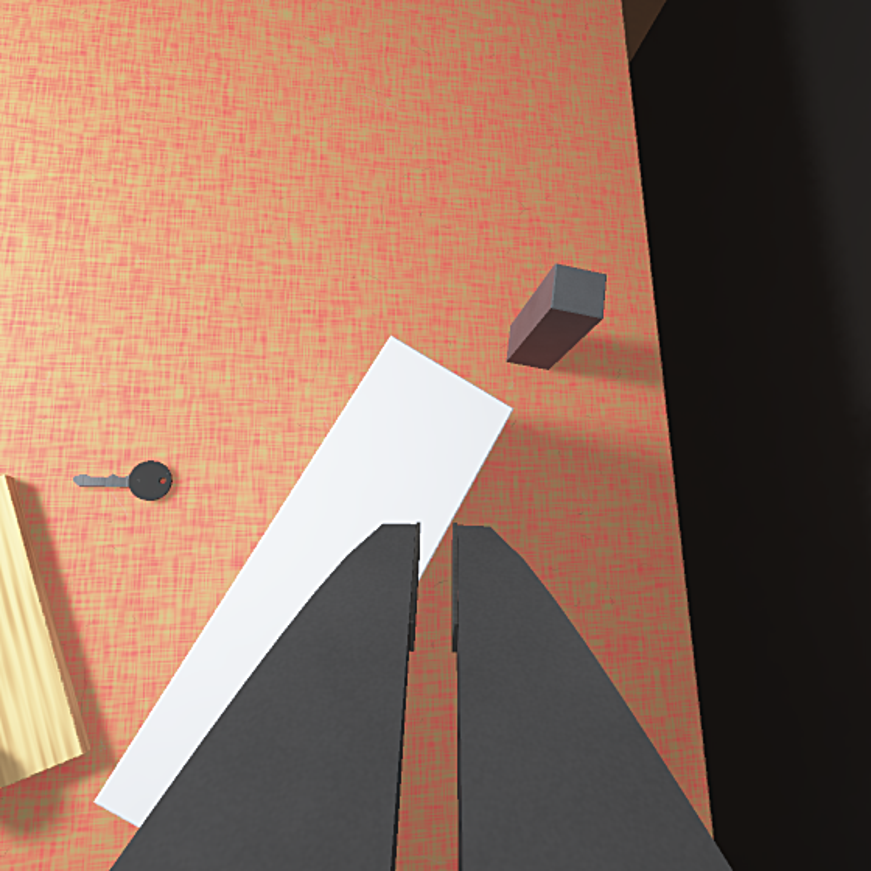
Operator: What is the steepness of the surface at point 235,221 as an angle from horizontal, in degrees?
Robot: 0 degrees
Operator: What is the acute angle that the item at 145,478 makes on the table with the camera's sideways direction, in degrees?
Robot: 9 degrees
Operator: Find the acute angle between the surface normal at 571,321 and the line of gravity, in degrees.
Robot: 90 degrees
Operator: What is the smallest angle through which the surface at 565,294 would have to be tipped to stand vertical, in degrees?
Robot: 90 degrees
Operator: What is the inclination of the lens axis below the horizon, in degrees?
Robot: 74 degrees
